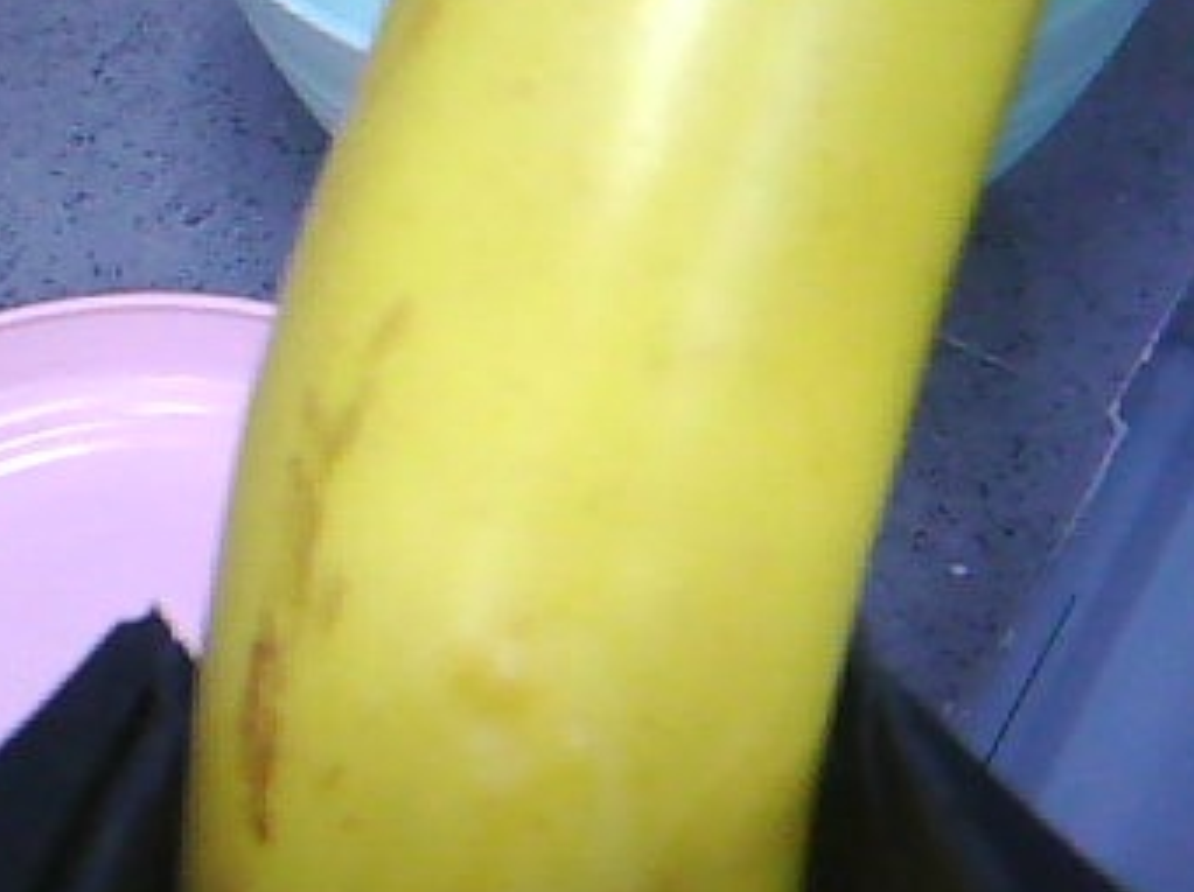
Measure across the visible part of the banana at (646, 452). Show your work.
True size ≈ 3.5 cm
Endpoints: (268, 367), (880, 505)
Size in pixels = √((880 − 268)² + (505 − 367)²) = 627 px
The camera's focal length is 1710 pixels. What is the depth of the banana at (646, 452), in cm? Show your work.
Distance = focal length × true size ÷ size in pixels = 1710 × 3.5 ÷ 627 = 9.5 cm
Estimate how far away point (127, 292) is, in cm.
38.0
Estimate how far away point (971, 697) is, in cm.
30.8
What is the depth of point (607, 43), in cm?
8.8
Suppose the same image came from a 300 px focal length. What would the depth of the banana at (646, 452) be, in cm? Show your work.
Distance = focal length × true size ÷ size in pixels = 300 × 3.5 ÷ 627 = 1.7 cm
